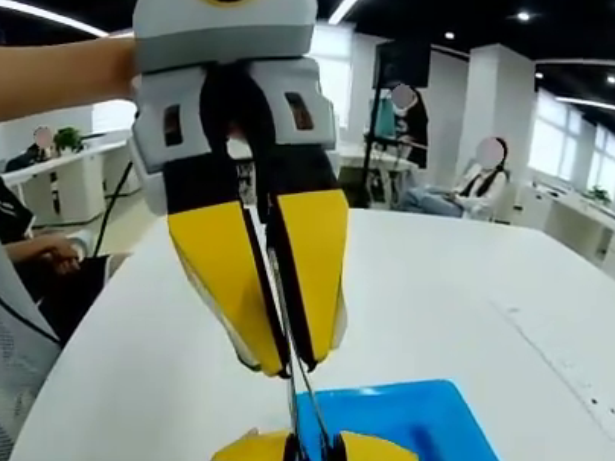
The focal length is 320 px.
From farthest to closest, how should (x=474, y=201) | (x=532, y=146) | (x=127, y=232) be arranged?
(x=532, y=146) → (x=127, y=232) → (x=474, y=201)

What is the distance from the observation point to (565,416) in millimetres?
210

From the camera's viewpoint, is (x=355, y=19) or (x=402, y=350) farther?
(x=355, y=19)

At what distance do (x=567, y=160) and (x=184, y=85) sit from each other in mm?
6259

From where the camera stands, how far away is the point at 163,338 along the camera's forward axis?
0.302 m

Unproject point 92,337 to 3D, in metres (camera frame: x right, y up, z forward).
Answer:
(-0.242, -0.106, 0.286)

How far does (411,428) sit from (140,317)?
12.29 inches

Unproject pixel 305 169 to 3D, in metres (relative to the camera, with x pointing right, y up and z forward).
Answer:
(-0.001, 0.019, 0.100)

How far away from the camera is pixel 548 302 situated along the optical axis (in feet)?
1.457

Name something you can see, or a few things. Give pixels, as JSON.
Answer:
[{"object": "tweezers", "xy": [302, 402]}]

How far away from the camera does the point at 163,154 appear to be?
96 mm

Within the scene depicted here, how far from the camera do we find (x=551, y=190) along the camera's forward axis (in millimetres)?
2628

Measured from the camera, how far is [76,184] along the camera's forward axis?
8.993 ft

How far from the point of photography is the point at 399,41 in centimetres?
171.7

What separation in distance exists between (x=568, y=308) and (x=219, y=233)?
61.6 cm

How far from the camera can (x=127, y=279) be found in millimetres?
412

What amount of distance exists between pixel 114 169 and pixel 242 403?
161.57 inches

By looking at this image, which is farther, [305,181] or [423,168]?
[423,168]
